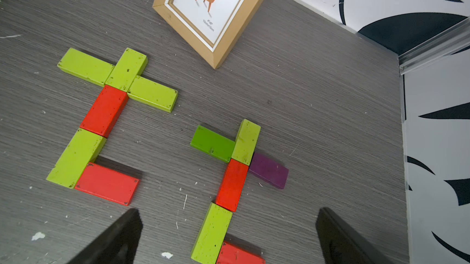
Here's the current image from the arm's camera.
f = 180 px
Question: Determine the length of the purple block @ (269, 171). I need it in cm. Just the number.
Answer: 5.8

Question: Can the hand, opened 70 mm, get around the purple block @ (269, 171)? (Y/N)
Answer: Y.

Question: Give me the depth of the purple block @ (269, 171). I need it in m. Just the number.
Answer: 0.265

